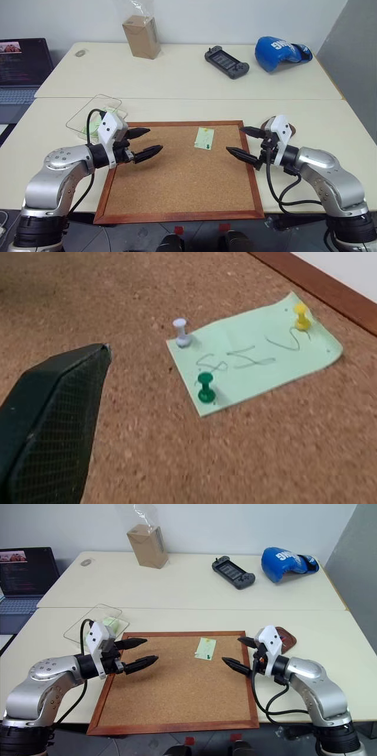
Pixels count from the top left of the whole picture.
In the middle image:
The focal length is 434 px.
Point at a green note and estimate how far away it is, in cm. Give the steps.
Location: (256, 350)
Edge pixels: (182, 380), (322, 323)
Size in pixels = √((322 - 182)² + (380 - 323)²) = 151 px
Physical size ≈ 7.5 cm
Depth = focal length × physical size / size in pixels = 434 × 7.5 / 151 = 21.6 cm
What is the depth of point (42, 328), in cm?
23.8
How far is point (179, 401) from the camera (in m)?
0.194
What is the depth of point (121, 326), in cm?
23.4
